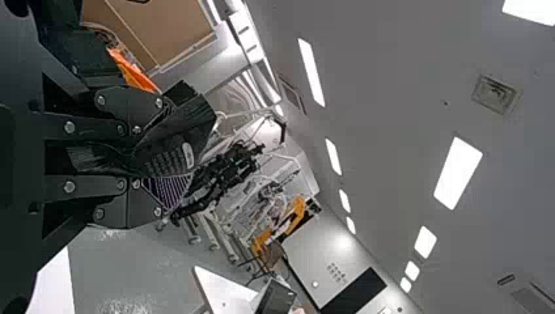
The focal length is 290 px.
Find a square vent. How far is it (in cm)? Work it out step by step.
Pixel: (496, 96)
Opposite edges: (487, 106), (499, 81)
Apparent span = sqrt((499 - 487)**2 + (106 - 81)**2) = 28 px
Physical span ~ 20.6 cm
Depth = focal length * physical span / apparent span = 290 * 20.6 / 28 = 213.4 cm
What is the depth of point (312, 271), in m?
7.85
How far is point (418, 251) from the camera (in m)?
5.21
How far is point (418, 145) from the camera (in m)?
3.23
